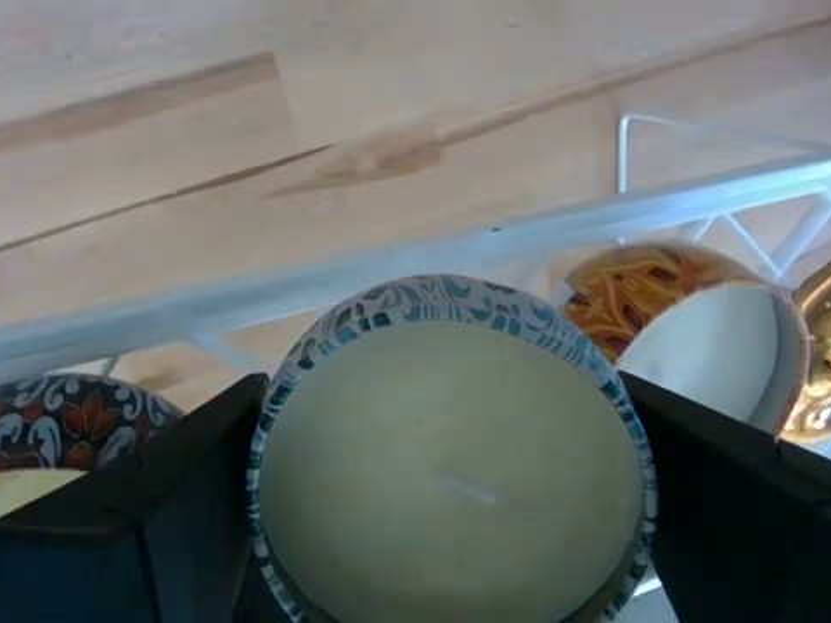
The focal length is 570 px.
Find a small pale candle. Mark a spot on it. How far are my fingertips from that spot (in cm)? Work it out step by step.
Where the fingertips would meet: pixel (448, 407), depth ≈ 10.9 cm
Small pale candle: pixel (450, 473), depth ≈ 8.4 cm
Forward = object depth - fingertip depth = 8.4 - 10.9 = -2.5 cm
Right of the fingertips ≈ -0.2 cm
Down from the fingertips ≈ 0.6 cm
Total distance = √(forward² + right² + down²) = √((-2.5)² + (-0.2)² + 0.6²) = 2.6 cm
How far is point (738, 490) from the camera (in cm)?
7.2
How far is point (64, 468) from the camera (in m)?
0.084
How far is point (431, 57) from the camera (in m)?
0.256
